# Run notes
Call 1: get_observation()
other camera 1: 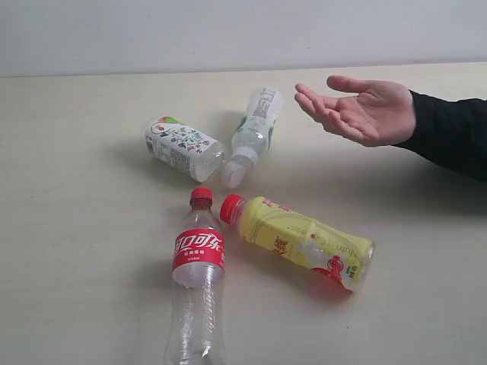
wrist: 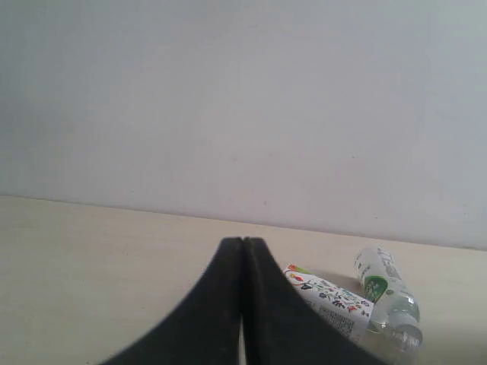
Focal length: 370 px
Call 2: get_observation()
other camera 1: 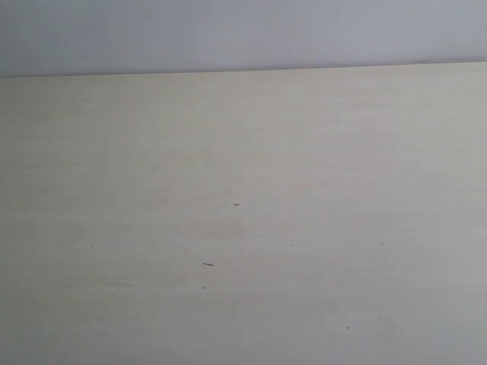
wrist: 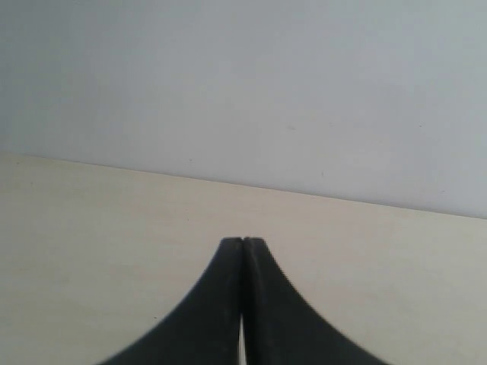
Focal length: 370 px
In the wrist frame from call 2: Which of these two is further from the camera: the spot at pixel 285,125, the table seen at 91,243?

The spot at pixel 285,125.

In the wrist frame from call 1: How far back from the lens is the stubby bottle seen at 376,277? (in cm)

53.1 cm.

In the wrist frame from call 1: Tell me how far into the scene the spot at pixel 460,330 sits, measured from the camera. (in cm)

54.2 cm.

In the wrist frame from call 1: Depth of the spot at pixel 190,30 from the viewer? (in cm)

60.9 cm.

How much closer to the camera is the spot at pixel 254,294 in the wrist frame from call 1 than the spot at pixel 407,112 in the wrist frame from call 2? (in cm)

56.6 cm.

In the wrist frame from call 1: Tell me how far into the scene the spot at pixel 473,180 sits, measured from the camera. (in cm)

78.0 cm.

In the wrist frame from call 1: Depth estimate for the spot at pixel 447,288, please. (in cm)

65.8 cm.

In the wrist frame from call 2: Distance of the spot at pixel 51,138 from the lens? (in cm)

68.3 cm.

